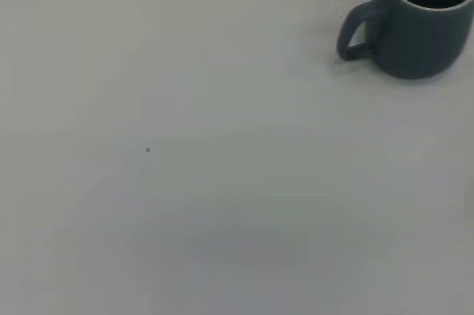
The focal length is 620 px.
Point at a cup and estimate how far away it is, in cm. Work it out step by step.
Pixel: (417, 29)
Edges: (343, 24), (472, 24)
Size in pixels = 472 - 343 = 129 px
Physical size ≈ 11.4 cm
Depth = focal length · physical size / size in pixels = 620 · 11.4 / 129 = 54.8 cm
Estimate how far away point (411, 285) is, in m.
0.502
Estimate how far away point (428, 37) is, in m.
0.528
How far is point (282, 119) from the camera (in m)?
0.567
